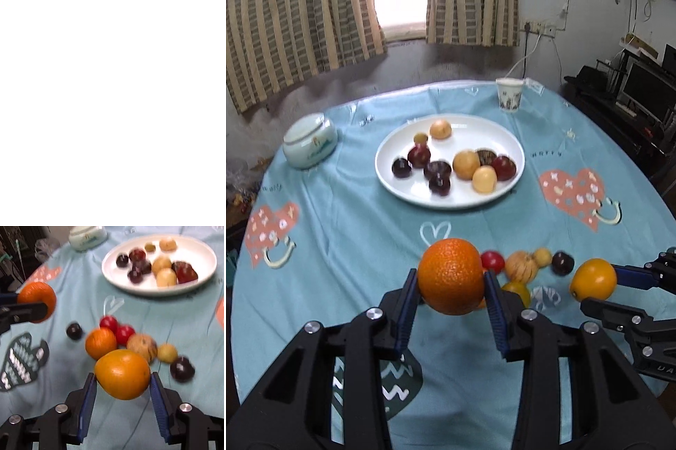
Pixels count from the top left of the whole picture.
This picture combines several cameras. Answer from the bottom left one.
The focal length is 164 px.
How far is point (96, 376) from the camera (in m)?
0.11
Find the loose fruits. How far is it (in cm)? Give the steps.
Pixel: (121, 340)
Edges: (117, 342), (129, 325)
Span in the image = √((129 − 117)² + (342 − 325)²) = 21 px
Actual span ≈ 3.1 cm
Depth = focal length × actual span ÷ span in the image = 164 × 3.1 ÷ 21 = 24.2 cm
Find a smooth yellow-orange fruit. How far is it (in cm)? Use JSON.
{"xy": [122, 373], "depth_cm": 10.4}
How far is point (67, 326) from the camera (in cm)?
27.9
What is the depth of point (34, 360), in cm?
26.7
